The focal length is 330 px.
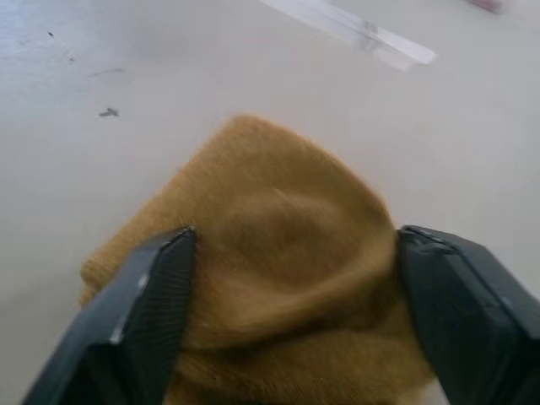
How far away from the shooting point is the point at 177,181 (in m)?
0.108

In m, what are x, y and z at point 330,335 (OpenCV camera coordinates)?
(0.016, 0.033, 0.083)

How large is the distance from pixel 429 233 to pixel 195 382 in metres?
0.068

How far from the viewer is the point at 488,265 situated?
0.222 feet

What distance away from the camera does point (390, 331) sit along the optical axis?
8.4 cm

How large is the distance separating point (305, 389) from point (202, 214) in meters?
0.056

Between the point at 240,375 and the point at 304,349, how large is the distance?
0.053ft

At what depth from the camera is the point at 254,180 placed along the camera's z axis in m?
0.109

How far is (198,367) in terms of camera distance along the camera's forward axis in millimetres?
78

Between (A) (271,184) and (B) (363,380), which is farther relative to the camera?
(A) (271,184)

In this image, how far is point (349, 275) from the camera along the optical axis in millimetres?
91

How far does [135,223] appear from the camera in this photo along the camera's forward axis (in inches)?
3.98

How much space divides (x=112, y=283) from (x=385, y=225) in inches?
3.01

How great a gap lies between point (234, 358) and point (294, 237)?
0.038 metres

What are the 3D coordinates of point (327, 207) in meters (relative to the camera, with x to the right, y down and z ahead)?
(0.020, 0.002, 0.105)

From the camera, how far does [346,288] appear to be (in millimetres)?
88

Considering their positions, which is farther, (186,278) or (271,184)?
(271,184)

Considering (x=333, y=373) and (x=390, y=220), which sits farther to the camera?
(x=390, y=220)

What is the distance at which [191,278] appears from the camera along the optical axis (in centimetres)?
9.0

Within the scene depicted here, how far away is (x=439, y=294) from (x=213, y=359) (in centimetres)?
5.3

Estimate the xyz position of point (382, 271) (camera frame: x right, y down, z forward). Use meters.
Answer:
(0.033, 0.019, 0.092)
